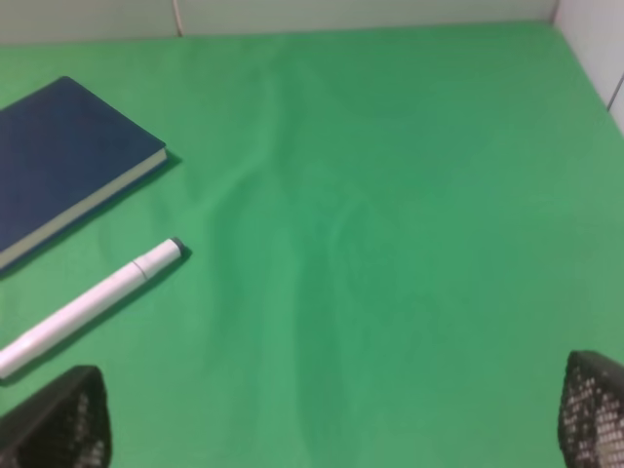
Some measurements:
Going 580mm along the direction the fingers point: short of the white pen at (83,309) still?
Nope.
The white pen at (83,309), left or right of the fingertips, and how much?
Left: 0.159m.
